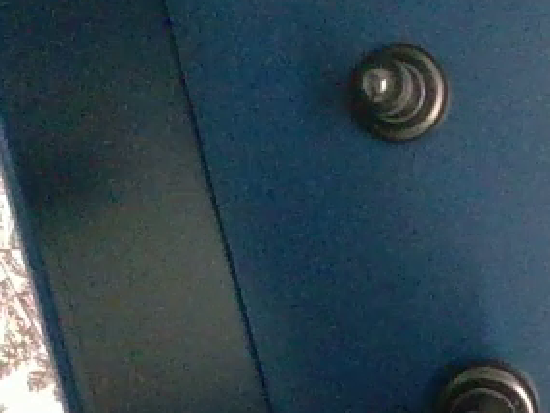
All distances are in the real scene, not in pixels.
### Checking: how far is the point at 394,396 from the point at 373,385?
0.4 centimeters

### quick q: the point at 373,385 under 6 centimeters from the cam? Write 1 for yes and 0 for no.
0

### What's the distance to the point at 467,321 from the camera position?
13.6 centimeters

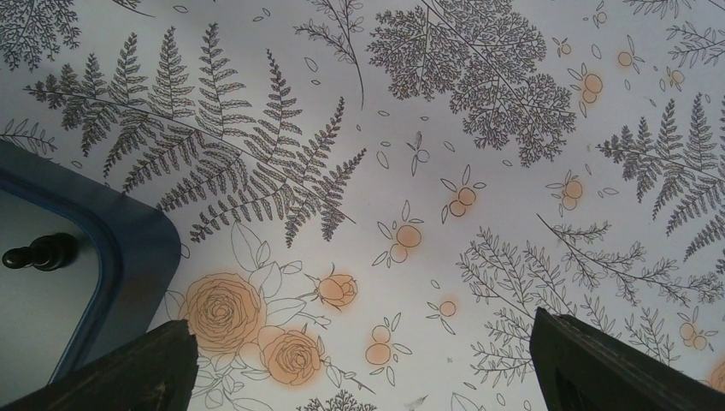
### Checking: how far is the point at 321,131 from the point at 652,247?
19.4 centimeters

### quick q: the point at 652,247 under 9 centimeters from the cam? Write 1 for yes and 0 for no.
0

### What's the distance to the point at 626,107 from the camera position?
20.3 centimeters

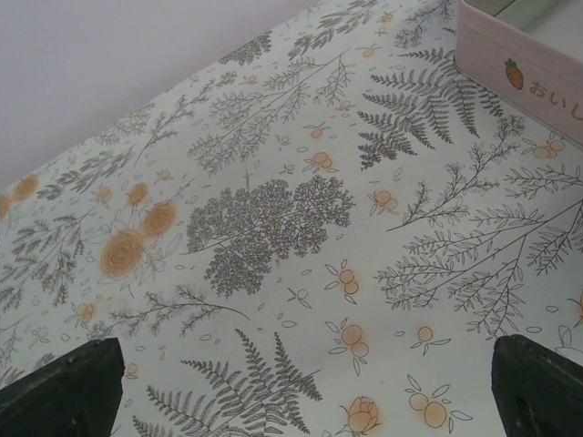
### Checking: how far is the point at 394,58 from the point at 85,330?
32.5 centimeters

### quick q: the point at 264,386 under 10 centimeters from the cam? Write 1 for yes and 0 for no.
0

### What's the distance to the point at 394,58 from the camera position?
32.2 centimeters

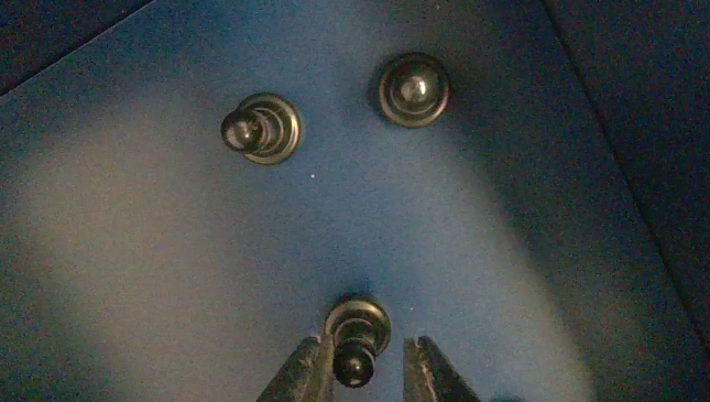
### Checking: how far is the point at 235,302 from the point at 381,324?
3.6 centimeters

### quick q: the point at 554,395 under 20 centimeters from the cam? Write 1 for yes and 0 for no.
1

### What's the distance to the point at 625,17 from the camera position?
7.0 centimeters

